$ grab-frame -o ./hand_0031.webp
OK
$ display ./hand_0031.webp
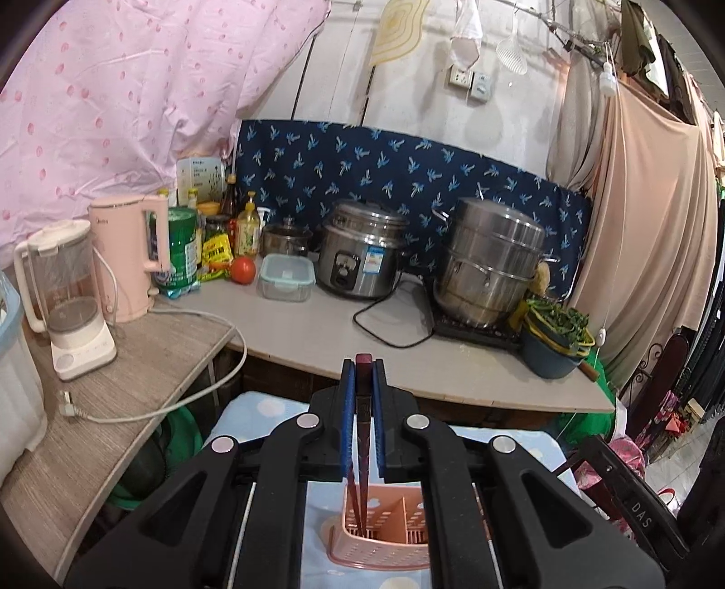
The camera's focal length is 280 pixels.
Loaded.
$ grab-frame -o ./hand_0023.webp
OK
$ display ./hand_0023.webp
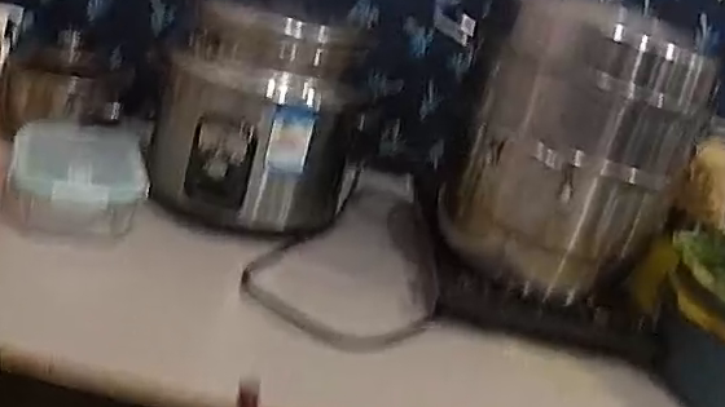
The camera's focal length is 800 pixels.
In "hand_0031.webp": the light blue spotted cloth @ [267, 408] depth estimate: 44.1 cm.
